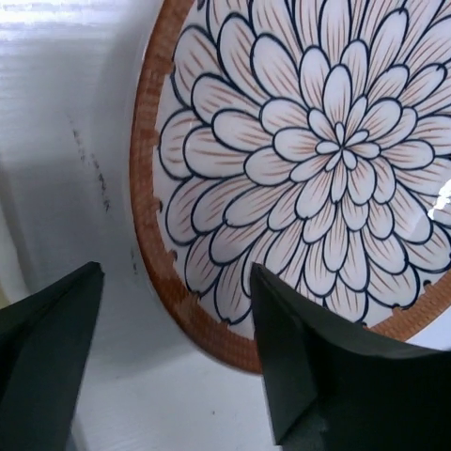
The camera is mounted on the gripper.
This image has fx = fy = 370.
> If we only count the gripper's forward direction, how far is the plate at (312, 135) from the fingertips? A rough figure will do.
5 cm
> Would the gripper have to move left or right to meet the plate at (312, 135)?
right
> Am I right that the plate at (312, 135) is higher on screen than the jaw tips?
yes
